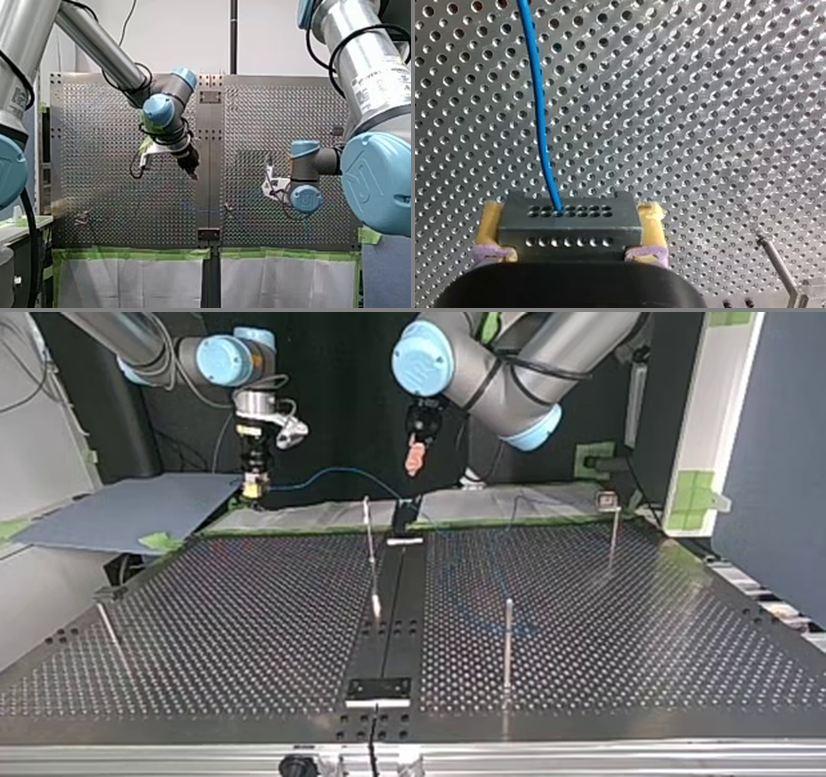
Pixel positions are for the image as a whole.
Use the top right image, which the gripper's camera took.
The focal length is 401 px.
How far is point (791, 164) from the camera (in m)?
0.42
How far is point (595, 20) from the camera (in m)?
0.33
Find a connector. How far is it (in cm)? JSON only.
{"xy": [569, 224], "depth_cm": 11.0}
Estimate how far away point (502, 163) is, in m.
0.41
